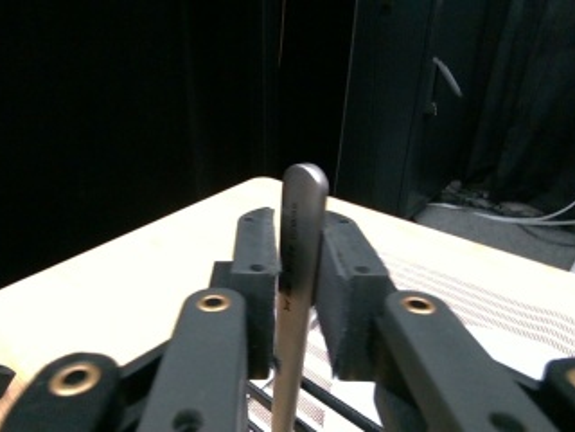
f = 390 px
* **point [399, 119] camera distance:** 143.6cm
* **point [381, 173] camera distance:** 155.0cm
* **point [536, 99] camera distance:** 169.3cm
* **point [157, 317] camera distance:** 34.8cm
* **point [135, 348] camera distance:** 31.5cm
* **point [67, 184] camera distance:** 107.9cm
